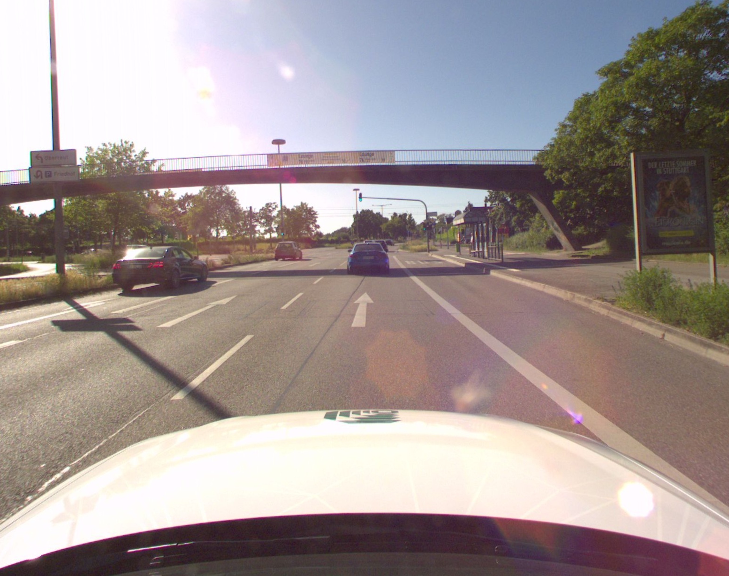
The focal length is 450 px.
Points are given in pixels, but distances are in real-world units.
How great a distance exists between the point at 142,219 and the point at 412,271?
30.6 metres

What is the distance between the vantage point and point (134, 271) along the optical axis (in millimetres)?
14063

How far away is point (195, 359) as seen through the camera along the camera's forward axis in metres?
6.36

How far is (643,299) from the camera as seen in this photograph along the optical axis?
815 cm

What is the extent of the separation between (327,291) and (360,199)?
33.9 meters

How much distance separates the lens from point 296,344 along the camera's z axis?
703 centimetres

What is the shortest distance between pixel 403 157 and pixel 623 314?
21.0 m

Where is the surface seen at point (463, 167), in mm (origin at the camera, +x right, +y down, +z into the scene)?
(6190, -7500, 28199)

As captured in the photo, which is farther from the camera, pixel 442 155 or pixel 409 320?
pixel 442 155

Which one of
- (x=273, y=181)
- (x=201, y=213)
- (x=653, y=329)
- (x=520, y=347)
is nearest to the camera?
(x=520, y=347)

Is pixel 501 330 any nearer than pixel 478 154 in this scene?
Yes

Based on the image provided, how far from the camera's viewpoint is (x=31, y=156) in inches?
550

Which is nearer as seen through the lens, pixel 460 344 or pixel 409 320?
pixel 460 344

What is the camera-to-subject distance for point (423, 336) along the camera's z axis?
7.40m

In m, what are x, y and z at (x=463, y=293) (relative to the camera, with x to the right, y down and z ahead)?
(2.68, 0.12, 12.61)

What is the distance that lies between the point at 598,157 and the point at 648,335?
2067 cm

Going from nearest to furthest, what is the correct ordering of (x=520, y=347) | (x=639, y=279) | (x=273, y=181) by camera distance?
1. (x=520, y=347)
2. (x=639, y=279)
3. (x=273, y=181)

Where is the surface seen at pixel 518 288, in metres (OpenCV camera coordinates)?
(4.40, -0.03, 13.29)

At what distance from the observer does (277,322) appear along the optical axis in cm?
879

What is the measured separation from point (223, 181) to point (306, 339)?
24.5m

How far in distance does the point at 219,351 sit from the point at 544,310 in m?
6.43

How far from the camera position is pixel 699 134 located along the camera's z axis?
2021 cm

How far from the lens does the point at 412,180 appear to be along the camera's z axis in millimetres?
28776
